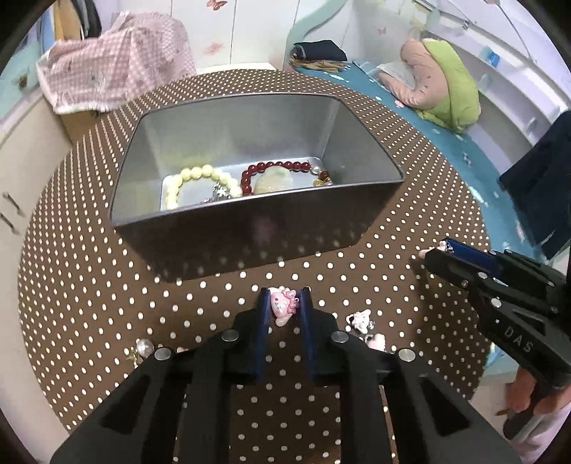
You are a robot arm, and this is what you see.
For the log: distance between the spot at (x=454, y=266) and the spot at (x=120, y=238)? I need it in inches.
9.7 inches
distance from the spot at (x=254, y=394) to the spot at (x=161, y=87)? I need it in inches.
16.9 inches
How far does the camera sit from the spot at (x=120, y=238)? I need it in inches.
5.4 inches
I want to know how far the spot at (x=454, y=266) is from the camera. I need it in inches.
4.7 inches
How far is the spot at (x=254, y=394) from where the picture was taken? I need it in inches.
4.1 inches
